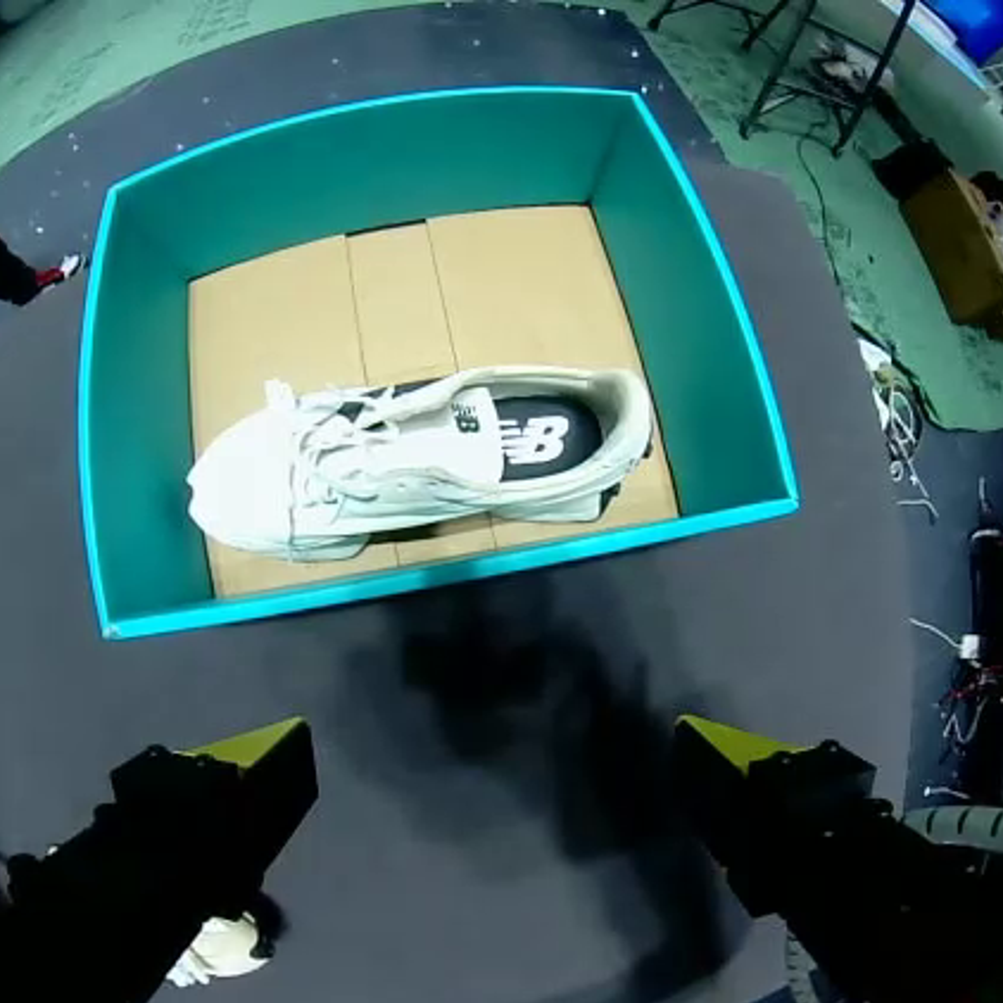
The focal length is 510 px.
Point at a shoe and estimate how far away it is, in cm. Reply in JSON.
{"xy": [322, 474], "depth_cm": 25.1}
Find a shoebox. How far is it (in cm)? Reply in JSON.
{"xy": [426, 236], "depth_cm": 35.1}
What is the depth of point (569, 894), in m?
0.35
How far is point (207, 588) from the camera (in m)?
0.32
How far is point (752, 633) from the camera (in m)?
0.38
